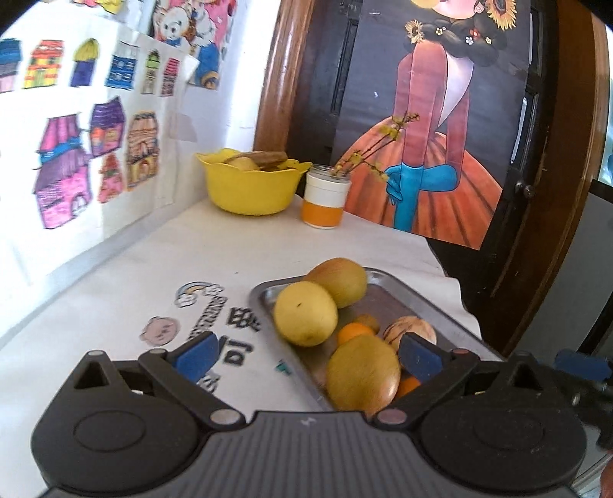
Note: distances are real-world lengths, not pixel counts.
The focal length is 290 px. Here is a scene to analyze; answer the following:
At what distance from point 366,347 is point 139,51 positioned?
1.336 feet

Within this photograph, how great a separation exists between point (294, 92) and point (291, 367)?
0.569 m

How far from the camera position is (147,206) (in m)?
0.366

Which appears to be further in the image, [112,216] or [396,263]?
[396,263]

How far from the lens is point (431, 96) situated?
2.240 ft

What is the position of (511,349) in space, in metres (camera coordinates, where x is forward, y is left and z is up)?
(0.752, -0.686, -0.282)

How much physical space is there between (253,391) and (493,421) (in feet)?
0.607

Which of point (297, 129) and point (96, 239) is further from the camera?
point (297, 129)

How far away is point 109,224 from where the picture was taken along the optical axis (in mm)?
283

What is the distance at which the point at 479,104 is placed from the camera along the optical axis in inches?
26.29

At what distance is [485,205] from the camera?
0.821m

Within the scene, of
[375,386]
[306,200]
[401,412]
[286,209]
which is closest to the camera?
[401,412]

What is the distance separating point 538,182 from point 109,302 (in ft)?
3.859

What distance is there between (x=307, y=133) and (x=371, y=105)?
0.691ft

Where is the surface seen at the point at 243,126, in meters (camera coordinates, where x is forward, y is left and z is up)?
(0.588, 0.150, 0.320)

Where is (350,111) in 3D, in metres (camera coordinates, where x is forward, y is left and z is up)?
(0.735, -0.122, 0.450)

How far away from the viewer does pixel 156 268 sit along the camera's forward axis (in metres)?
0.314

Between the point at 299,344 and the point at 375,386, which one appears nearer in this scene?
the point at 375,386

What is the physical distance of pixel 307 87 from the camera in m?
0.711

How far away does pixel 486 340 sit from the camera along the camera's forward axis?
3.018ft

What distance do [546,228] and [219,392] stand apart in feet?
3.248

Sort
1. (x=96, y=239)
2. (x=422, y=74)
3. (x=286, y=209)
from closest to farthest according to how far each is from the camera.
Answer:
1. (x=96, y=239)
2. (x=286, y=209)
3. (x=422, y=74)

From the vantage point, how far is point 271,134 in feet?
1.915
